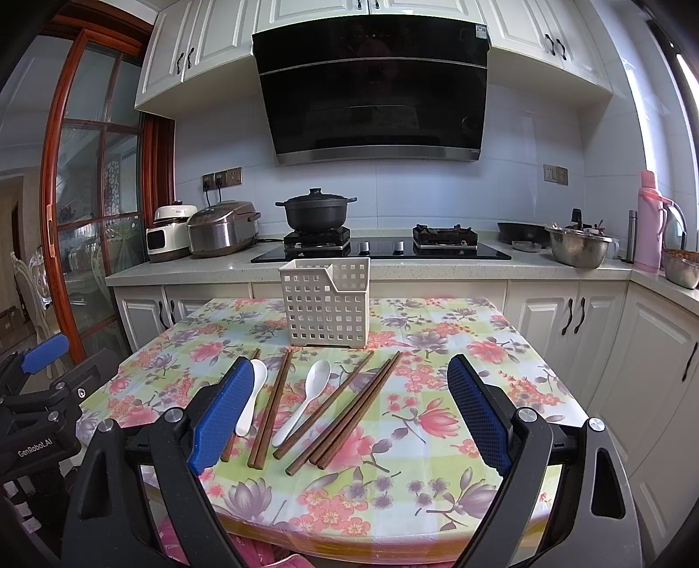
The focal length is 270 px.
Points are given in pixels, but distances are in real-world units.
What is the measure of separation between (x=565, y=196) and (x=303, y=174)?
1397mm

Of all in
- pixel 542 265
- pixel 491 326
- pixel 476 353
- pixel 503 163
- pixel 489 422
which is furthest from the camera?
pixel 503 163

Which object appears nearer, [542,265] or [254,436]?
[254,436]

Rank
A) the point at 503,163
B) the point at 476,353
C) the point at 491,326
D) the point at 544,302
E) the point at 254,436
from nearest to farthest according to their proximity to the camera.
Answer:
the point at 254,436 → the point at 476,353 → the point at 491,326 → the point at 544,302 → the point at 503,163

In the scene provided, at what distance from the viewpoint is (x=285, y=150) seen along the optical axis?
1.061m

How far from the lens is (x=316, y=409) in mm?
325

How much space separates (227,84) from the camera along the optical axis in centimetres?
91.3

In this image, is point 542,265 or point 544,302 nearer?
point 542,265

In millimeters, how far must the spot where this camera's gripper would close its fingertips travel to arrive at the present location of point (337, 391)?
251

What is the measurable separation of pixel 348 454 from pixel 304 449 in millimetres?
50

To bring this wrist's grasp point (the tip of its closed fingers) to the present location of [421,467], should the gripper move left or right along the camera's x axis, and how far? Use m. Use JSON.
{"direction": "right", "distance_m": 0.071}

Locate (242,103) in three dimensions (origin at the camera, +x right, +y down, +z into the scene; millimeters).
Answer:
(-576, -983, 1098)

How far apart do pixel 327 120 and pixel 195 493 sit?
117.2cm

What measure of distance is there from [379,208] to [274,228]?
531 millimetres

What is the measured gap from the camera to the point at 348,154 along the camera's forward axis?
106.5cm

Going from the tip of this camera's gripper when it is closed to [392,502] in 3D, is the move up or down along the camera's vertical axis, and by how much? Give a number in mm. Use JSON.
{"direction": "down", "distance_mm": 161}

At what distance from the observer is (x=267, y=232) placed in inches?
51.47

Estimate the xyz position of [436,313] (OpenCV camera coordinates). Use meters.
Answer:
(0.200, 0.056, 0.612)

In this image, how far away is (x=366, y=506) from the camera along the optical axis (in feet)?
0.619

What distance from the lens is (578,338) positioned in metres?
0.697

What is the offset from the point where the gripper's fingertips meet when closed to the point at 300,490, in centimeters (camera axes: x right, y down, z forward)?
(-5.1, 16.0, 7.8)

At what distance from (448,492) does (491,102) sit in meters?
1.494

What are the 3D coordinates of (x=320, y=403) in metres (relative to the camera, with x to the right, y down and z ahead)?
(-0.042, 0.153, 0.338)

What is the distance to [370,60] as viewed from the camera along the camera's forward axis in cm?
73.9

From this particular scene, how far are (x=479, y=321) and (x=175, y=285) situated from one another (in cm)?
92.9

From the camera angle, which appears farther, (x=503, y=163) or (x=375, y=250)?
(x=503, y=163)

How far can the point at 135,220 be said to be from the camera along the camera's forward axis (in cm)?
125.6
